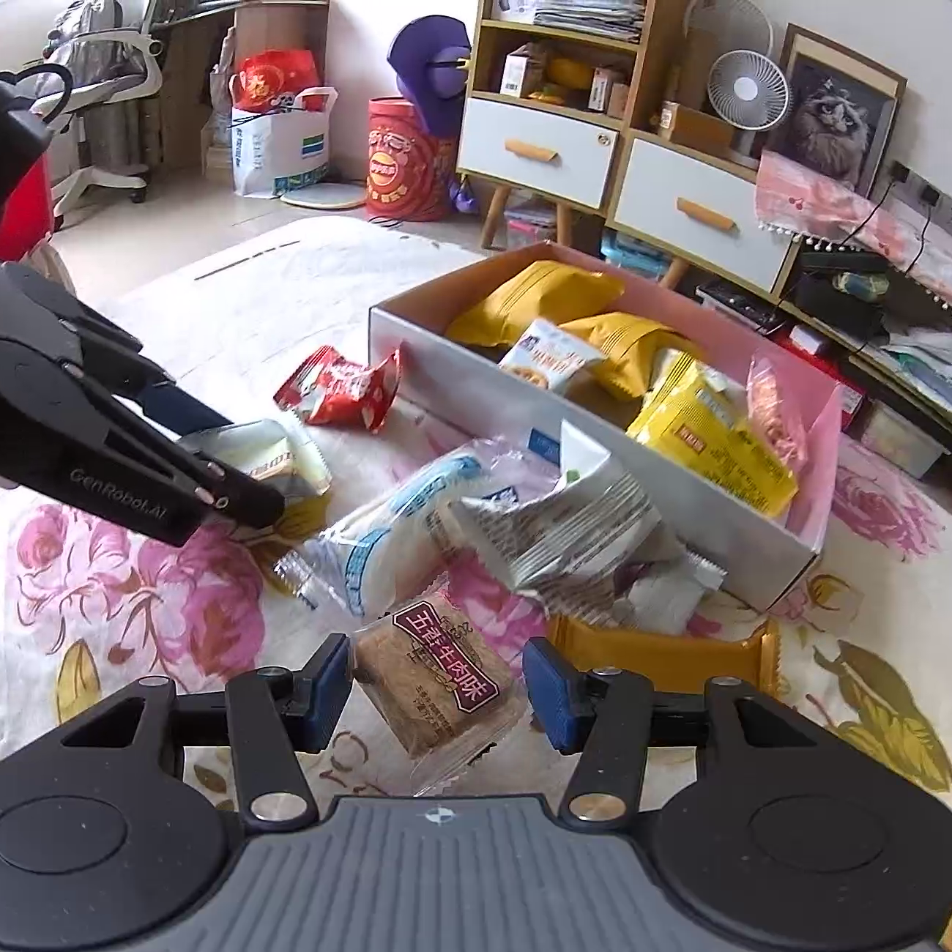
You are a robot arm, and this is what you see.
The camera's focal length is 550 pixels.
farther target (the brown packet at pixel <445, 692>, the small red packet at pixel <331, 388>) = The small red packet.
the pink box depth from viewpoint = 11 inches.
